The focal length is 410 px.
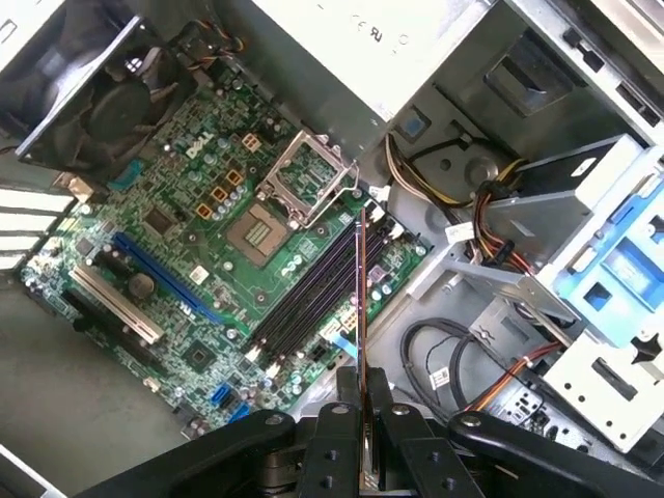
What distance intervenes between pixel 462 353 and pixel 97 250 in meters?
0.321

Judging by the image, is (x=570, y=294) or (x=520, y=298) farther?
(x=520, y=298)

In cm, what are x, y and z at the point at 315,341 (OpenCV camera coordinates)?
(-1.4, 7.4, 34.4)

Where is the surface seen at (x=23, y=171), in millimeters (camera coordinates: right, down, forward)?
(-195, -52, 255)

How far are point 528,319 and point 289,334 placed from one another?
18.9 centimetres

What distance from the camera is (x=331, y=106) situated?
24.2 centimetres

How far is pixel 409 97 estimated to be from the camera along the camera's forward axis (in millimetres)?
198

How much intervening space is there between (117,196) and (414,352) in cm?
28.3

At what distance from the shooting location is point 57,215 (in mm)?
324

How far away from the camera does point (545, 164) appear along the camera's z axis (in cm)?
27.0

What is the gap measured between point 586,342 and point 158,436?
0.296 m

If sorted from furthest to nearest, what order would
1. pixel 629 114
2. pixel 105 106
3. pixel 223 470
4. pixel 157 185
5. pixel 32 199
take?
pixel 157 185 > pixel 32 199 > pixel 105 106 > pixel 629 114 > pixel 223 470

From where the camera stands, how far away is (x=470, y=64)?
0.279m

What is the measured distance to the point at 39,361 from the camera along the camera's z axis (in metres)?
0.284

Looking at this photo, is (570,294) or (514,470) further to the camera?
(570,294)

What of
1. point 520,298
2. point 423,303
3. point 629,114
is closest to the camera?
point 629,114

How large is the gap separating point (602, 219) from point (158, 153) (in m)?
0.310

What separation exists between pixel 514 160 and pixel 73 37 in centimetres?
31.9

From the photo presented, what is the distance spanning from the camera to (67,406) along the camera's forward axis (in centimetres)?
27.0

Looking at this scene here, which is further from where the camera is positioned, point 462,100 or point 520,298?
point 462,100

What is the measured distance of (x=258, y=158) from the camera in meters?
0.334

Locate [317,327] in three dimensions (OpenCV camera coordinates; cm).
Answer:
(-1.2, 6.2, 34.4)

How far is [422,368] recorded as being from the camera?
36.0cm
